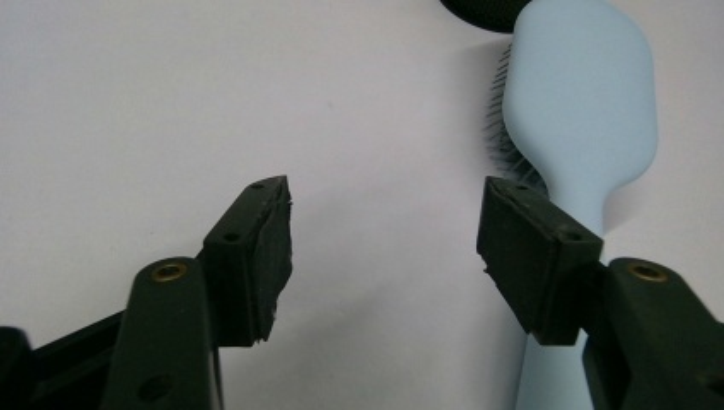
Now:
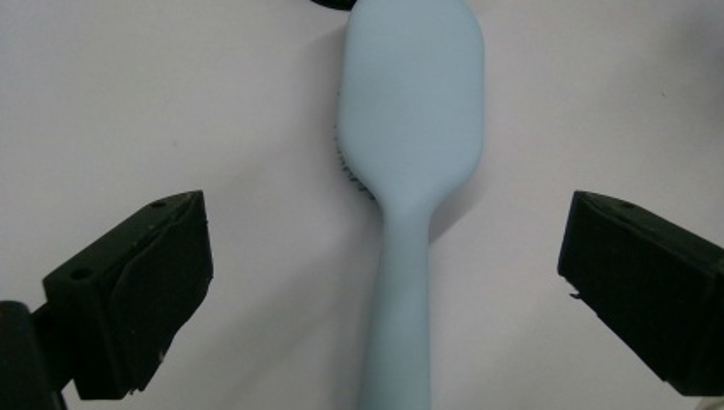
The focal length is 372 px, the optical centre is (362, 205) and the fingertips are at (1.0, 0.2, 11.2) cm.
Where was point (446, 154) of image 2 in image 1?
[623, 143]
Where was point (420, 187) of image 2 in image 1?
[597, 169]
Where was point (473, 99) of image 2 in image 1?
[645, 100]
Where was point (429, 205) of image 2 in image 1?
[606, 190]
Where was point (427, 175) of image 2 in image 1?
[604, 159]
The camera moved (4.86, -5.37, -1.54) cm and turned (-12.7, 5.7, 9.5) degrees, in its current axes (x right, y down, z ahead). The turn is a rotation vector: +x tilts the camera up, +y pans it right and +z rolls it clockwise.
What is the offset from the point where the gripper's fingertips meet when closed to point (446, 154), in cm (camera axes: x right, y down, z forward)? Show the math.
Match in image 1: (623, 143)
Lens distortion: small
Corrected for the turn = (623, 143) rotated by (12.7, -5.7, -9.5) degrees = (568, 20)
Disparity in y = 20 − 154 = -134 px
Pixels from centre = 20 − 205 = -185 px
Depth = (focal length × move down − pixels from centre × move ahead) / disparity = (372 × (-5.37) − (-185) × (-1.54)) / (-134) = (-1997.64 − 284.9) / (-134) = -2282.54 / (-134) = 17.0 cm
Right of the camera = (x − centre x) × depth / focal length = (446 − 362) × 17.0 / 372 = 3.8 cm
Down from the camera = (y − centre y) × depth / focal length = (154 − 205) × 17.0 / 372 = -2.3 cm
Offset = (right, down, depth) − fingertips = (3.8, -2.3, 17.0) − (1.0, 0.2, 11.2) = (2.8, -2.5, 5.8) cm
If I closed now, would that point be between the fingertips? no
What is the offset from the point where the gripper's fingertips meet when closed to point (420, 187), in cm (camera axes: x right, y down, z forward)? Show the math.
Match in image 1: (597, 169)
Lens distortion: small
Corrected for the turn = (597, 169) rotated by (12.7, -5.7, -9.5) degrees = (544, 51)
Disparity in y = 51 − 187 = -136 px
Pixels from centre = 51 − 205 = -154 px
Depth = (focal length × move down − pixels from centre × move ahead) / disparity = (372 × (-5.37) − (-154) × (-1.54)) / (-136) = (-1997.64 − 237.16) / (-136) = -2234.8 / (-136) = 16.4 cm
Right of the camera = (x − centre x) × depth / focal length = (420 − 362) × 16.4 / 372 = 2.6 cm
Down from the camera = (y − centre y) × depth / focal length = (187 − 205) × 16.4 / 372 = -0.8 cm
Offset = (right, down, depth) − fingertips = (2.6, -0.8, 16.4) − (1.0, 0.2, 11.2) = (1.6, -1.0, 5.2) cm
If I closed now, would that point be between the fingertips? no
